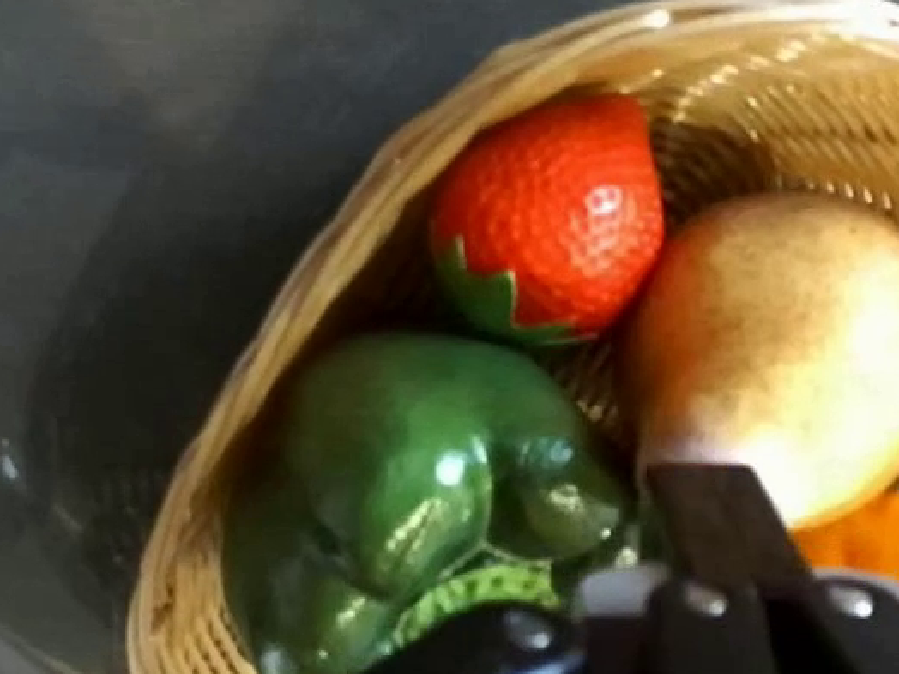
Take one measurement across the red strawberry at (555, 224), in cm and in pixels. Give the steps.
Physical span ≈ 4.4 cm
Edges: (429, 252), (663, 201)
Apparent span = sqrt((663 - 429)^2 + (252 - 201)^2) = 239 px
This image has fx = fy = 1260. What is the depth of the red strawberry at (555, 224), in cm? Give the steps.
Distance = focal length * physical span / apparent span = 1260 * 4.4 / 239 = 23.2 cm
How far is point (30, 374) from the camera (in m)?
0.282
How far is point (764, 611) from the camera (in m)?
0.131
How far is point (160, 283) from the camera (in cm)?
27.2
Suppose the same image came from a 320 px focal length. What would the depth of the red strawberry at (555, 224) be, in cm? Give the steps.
Distance = focal length * physical span / apparent span = 320 * 4.4 / 239 = 5.9 cm
